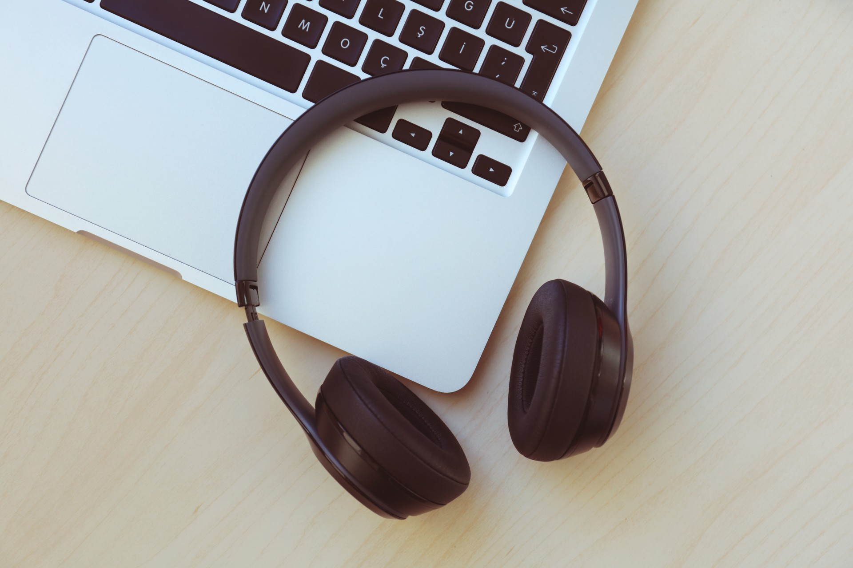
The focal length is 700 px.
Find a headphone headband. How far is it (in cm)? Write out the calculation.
Location: (394, 96)
Opposite edges: (234, 263), (595, 161)
Span in the image = sqrt((595 - 234)**2 + (263 - 161)**2) = 375 px
True span ~ 15.6 cm
Depth = focal length * true span / span in the image = 700 * 15.6 / 375 = 29.1 cm
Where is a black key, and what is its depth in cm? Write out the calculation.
Location: (490, 119)
Opposite edges: (443, 102), (528, 134)
Span in the image = sqrt((528 - 443)**2 + (134 - 102)**2) = 91 px
True span ~ 4.0 cm
Depth = focal length * true span / span in the image = 700 * 4.0 / 91 = 30.8 cm
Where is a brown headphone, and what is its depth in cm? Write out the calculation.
Location: (548, 338)
Opposite edges: (394, 72), (466, 488)
Span in the image = sqrt((466 - 394)**2 + (488 - 72)**2) = 422 px
True span ~ 17.1 cm
Depth = focal length * true span / span in the image = 700 * 17.1 / 422 = 28.4 cm
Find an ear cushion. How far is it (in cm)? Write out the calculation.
Location: (553, 370)
Opposite edges: (537, 459), (566, 282)
Span in the image = sqrt((566 - 537)**2 + (459 - 282)**2) = 179 px
True span ~ 7.1 cm
Depth = focal length * true span / span in the image = 700 * 7.1 / 179 = 27.8 cm
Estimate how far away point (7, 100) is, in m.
0.308
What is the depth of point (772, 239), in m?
0.325
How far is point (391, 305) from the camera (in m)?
0.309
